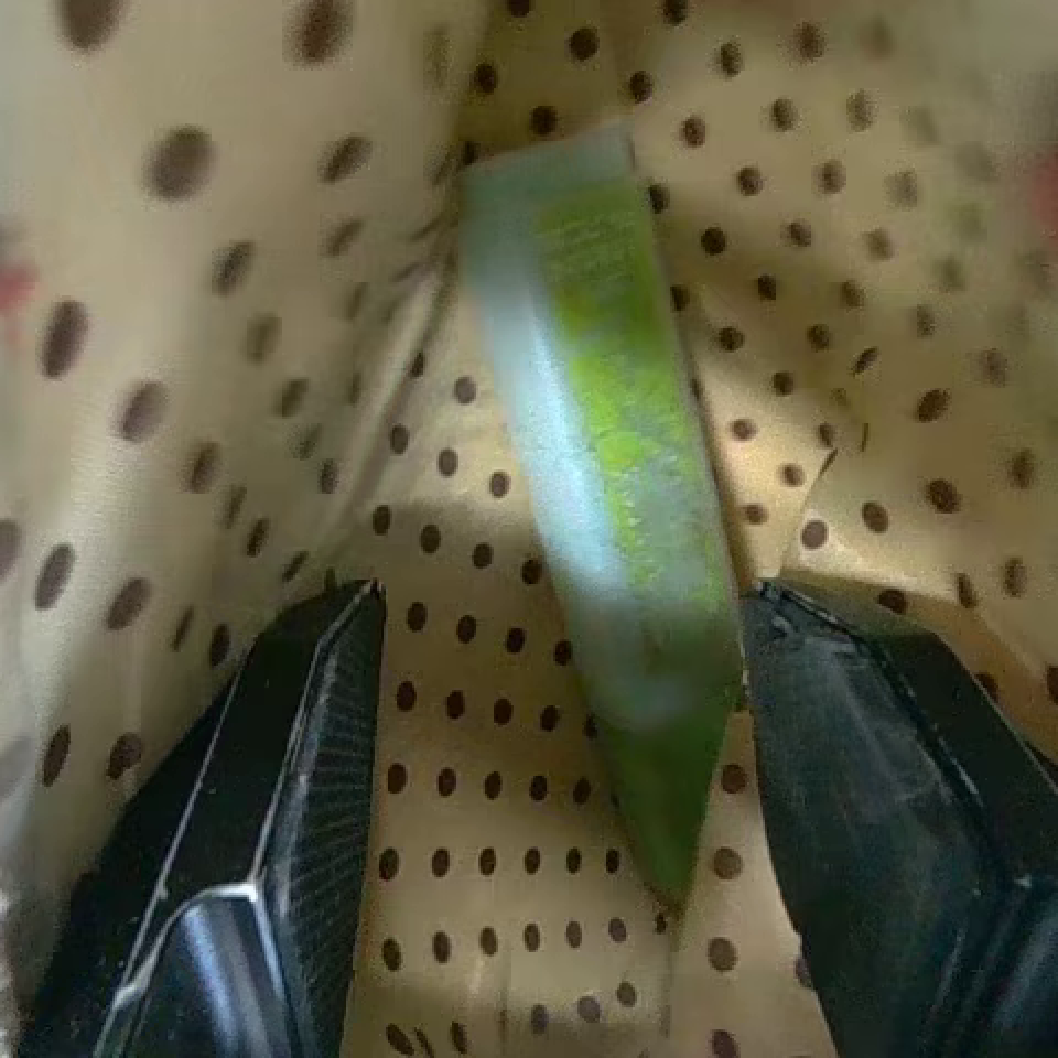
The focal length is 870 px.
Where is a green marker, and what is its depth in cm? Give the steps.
Pixel: (591, 483)
Endpoints: (531, 148), (709, 784)
Apparent size = sqrt((709 - 531)^2 + (784 - 148)^2) = 660 px
Physical size: about 7.9 cm
Depth = focal length * physical size / apparent size = 870 * 7.9 / 660 = 10.4 cm
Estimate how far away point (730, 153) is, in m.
0.102
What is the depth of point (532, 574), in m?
0.114
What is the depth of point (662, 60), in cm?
10.0
